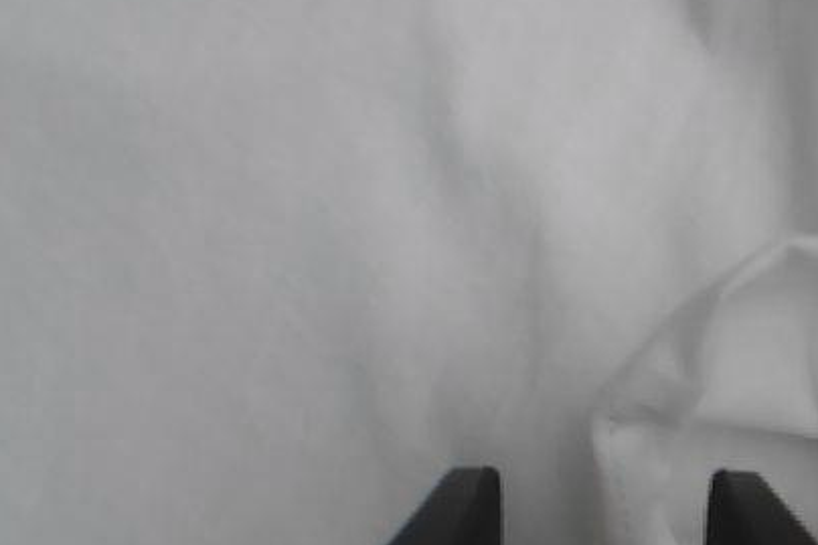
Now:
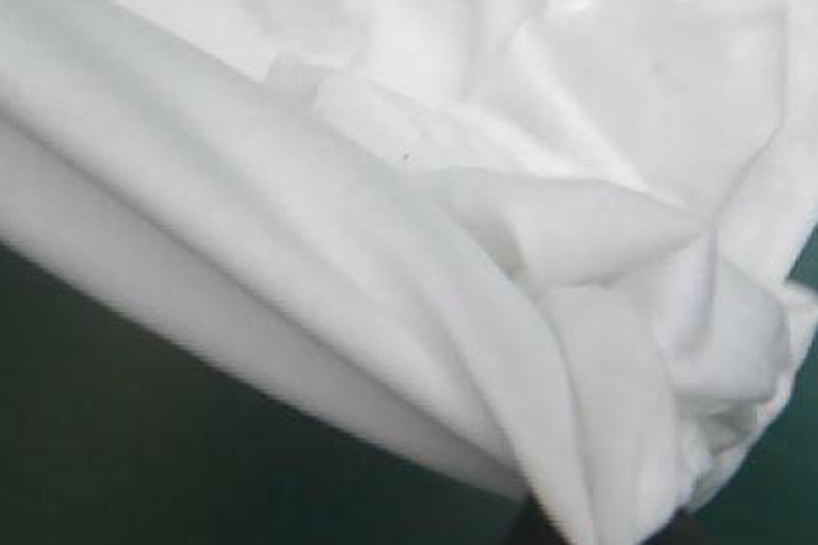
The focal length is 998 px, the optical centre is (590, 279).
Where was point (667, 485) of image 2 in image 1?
moved
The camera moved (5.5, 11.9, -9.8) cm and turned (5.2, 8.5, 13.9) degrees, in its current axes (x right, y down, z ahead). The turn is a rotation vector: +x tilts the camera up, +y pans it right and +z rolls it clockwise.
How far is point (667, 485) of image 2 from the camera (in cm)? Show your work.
Same point in image 1: it moved, so can't triangulate
Depth by eye ≈ 11.1 cm
